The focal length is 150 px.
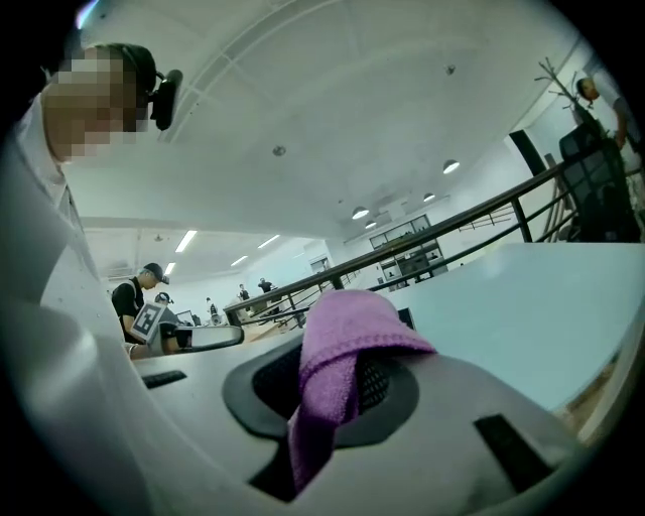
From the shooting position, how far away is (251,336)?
3.334 ft

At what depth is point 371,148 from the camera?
10.231ft

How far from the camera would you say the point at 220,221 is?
6.711 ft

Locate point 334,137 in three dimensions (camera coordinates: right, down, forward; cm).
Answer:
(21.0, -238.8, 263.3)

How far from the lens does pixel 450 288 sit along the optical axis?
0.521 m

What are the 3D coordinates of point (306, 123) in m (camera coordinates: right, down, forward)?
(-0.299, -2.338, 2.192)

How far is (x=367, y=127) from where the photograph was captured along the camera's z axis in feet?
8.380

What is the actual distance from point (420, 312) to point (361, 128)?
11.587ft

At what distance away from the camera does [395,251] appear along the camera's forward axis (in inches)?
35.59

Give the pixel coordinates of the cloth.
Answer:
[342, 348]

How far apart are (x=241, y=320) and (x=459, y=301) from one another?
2.093 metres

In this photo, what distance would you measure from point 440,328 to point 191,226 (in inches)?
103.63

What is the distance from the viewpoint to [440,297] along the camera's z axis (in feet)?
1.639

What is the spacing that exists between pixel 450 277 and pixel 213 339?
0.909m

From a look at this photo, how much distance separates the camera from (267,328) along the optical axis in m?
1.131
